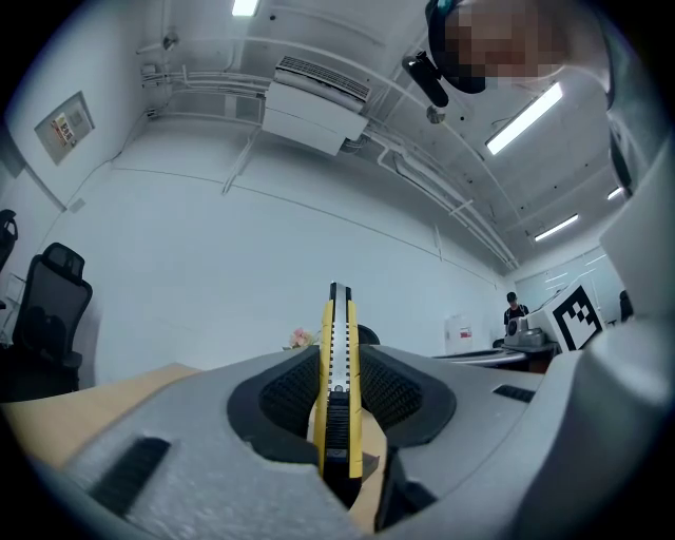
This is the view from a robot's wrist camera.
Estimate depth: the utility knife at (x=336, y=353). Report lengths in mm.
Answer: 104
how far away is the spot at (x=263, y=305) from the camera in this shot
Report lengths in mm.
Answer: 981
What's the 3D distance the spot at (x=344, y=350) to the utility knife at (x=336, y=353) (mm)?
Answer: 6
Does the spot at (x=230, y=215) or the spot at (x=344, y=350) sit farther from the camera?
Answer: spot at (x=230, y=215)
